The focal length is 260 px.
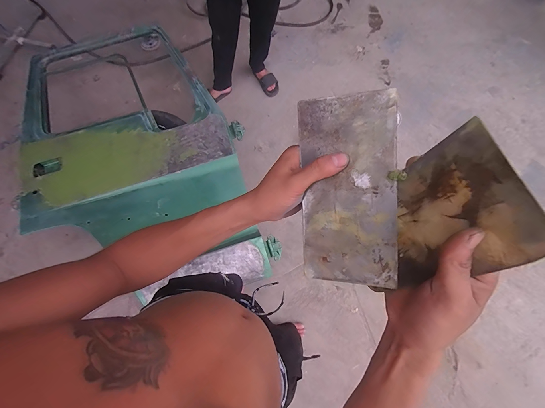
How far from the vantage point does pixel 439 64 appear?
1.770 meters

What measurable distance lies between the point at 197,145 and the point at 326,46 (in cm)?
123.3

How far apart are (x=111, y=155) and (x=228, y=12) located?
36.77 inches

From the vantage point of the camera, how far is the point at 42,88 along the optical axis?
151.1cm

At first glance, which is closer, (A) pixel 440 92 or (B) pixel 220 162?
(B) pixel 220 162

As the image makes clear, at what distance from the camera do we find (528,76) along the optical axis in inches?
68.13

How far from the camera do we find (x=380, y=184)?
264 mm

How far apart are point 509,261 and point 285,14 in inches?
90.19

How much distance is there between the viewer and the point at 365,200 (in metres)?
0.271

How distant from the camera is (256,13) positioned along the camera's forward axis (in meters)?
1.390

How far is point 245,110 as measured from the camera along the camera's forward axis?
166.8cm

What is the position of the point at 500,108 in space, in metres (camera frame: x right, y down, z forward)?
(1.476, -0.615, 1.670)

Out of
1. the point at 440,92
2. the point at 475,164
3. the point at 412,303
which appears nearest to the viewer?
the point at 475,164

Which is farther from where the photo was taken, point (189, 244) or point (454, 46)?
point (454, 46)

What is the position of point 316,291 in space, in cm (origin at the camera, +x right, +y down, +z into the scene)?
(23.1, 46.0, 135.7)

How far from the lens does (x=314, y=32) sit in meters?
1.856

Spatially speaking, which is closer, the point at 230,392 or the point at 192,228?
the point at 230,392

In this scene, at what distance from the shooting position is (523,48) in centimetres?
181.5

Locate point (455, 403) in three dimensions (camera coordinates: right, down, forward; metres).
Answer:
(0.863, 0.944, 1.219)

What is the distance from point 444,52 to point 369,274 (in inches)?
86.82

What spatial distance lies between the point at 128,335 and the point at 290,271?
3.895 feet

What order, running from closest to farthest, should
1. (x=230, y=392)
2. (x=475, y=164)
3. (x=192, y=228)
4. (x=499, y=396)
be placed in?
(x=475, y=164) → (x=230, y=392) → (x=192, y=228) → (x=499, y=396)

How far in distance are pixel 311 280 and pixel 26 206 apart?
4.582 feet
